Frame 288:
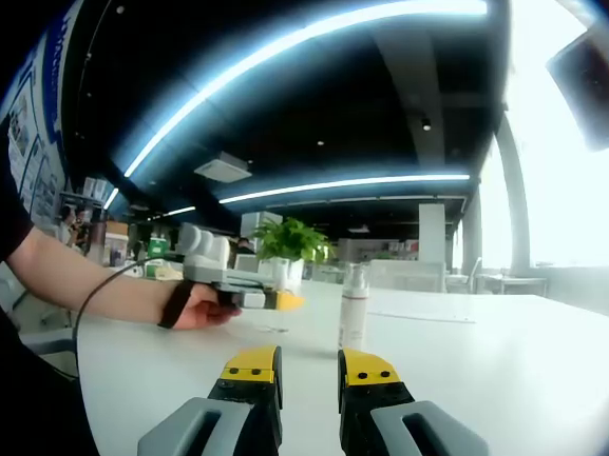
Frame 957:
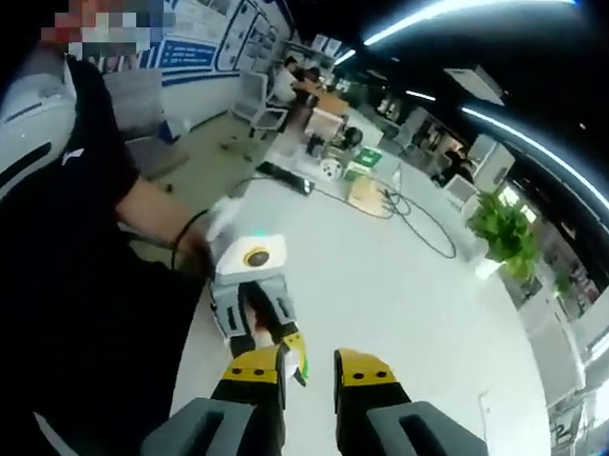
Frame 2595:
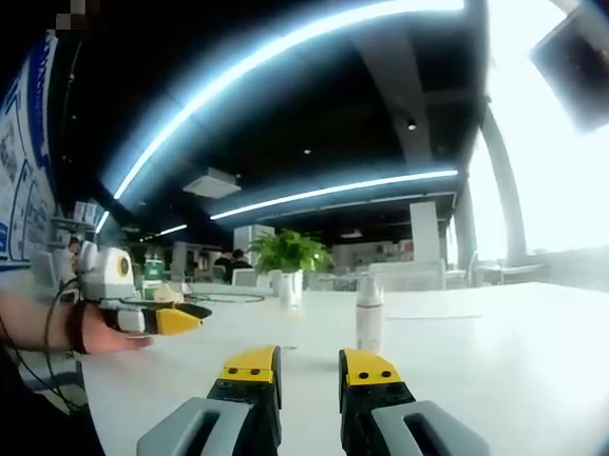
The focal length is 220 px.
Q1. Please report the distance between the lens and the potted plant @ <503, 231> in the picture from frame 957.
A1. The potted plant @ <503, 231> in the picture from frame 957 sits about 0.53 m away.

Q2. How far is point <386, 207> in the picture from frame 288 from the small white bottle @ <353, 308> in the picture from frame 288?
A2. Best guess: 5.41 m.

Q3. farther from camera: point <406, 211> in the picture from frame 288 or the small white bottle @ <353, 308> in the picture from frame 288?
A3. Farther: point <406, 211> in the picture from frame 288

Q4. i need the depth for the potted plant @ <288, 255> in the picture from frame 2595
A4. About 0.95 m.

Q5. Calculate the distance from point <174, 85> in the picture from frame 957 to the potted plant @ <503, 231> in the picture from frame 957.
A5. That's roughly 2.70 m.

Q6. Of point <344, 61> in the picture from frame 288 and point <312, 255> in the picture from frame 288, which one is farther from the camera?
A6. Point <344, 61> in the picture from frame 288, it's more distant.

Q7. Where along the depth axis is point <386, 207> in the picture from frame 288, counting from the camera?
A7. I'd say 5.27 m.

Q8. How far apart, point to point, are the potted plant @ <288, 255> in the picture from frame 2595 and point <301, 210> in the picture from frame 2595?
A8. Looks like 4.22 m.

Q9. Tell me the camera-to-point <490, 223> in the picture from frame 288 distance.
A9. That's 2.67 m.

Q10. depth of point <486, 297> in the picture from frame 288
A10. About 0.71 m.

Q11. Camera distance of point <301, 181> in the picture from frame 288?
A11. Somewhere near 4.59 m.

